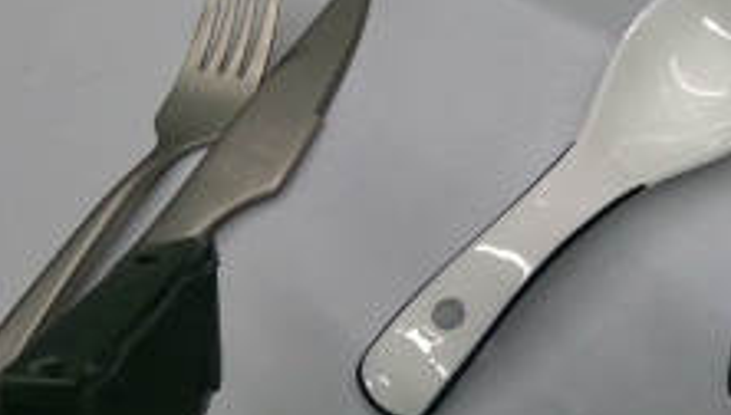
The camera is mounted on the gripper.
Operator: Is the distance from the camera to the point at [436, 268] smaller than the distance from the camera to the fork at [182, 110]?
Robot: yes
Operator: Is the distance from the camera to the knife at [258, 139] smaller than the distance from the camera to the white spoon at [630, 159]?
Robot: no
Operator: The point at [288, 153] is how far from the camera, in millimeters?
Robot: 170 millimeters
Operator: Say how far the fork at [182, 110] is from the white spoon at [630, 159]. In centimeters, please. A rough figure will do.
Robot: 11 centimeters
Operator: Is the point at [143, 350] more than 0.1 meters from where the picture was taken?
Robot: no
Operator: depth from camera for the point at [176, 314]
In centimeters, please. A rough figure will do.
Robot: 8 centimeters
